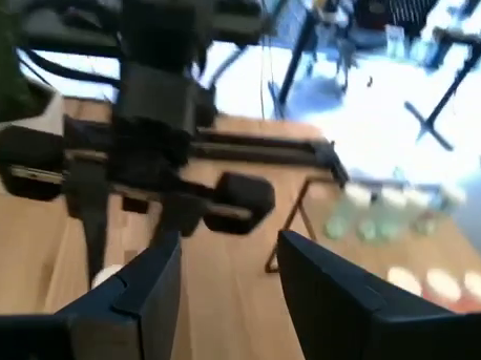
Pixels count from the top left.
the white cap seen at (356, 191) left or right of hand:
right
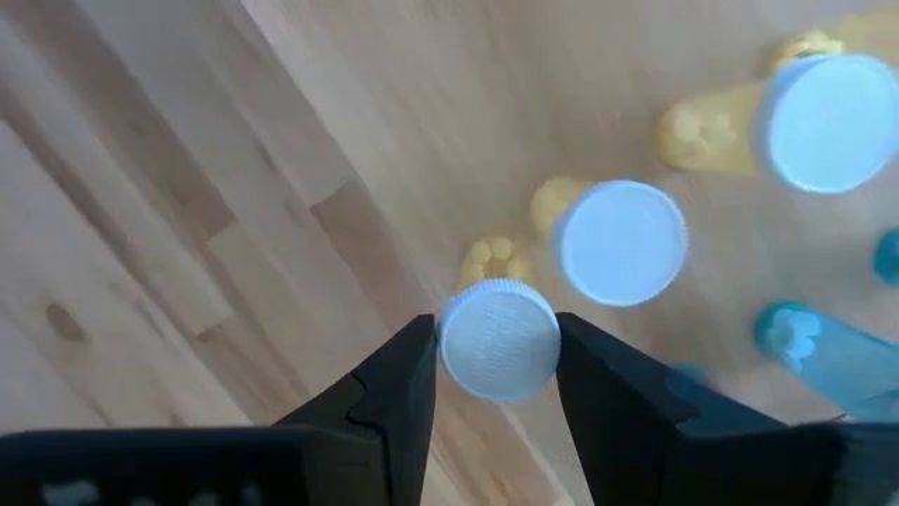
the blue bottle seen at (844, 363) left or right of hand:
right
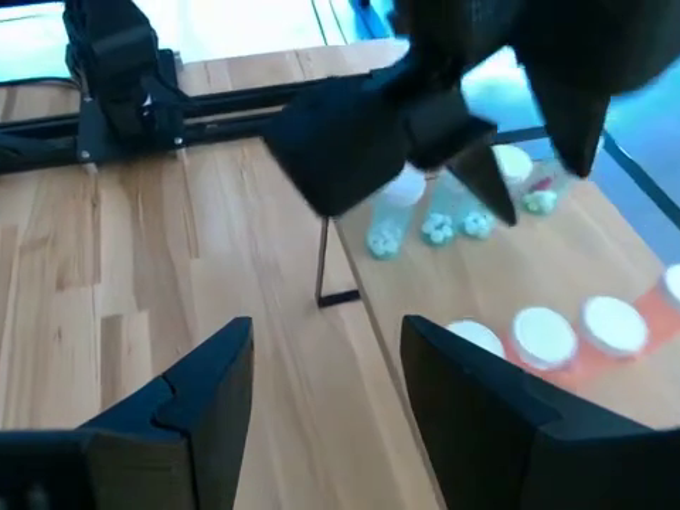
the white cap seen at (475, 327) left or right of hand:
right
